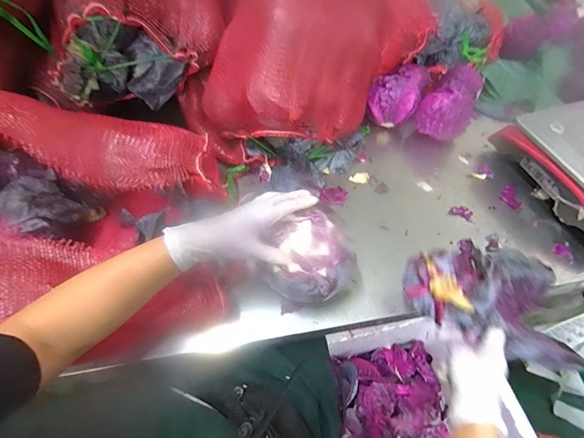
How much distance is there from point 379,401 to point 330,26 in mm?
827

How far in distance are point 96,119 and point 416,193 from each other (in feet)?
2.07

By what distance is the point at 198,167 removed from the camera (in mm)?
559

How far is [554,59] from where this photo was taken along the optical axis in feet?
2.77

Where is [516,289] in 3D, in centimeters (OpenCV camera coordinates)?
(36.8, 11.5, 50.1)

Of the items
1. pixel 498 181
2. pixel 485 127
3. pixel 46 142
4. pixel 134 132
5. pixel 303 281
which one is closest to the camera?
pixel 303 281

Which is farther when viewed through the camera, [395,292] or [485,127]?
[485,127]

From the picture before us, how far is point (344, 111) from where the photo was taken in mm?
646

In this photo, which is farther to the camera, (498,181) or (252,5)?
(498,181)

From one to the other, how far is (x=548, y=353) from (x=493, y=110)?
24.64 inches

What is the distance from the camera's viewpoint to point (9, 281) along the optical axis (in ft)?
1.27

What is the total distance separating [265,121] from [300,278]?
0.31 metres

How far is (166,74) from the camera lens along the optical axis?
62.4 cm

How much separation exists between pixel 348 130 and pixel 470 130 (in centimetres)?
33.8

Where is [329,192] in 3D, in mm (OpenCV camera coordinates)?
(80, -58, 658)

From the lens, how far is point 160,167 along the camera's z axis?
1.770ft

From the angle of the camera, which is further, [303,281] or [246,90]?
[246,90]

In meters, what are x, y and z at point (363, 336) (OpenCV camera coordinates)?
(0.165, 0.270, 0.702)

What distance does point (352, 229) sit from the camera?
0.60m

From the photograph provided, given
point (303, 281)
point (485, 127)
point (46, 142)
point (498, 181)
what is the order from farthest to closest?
point (485, 127) → point (498, 181) → point (46, 142) → point (303, 281)

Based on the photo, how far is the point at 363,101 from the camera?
2.259 ft

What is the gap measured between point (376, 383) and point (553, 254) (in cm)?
48.7

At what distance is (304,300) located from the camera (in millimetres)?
452
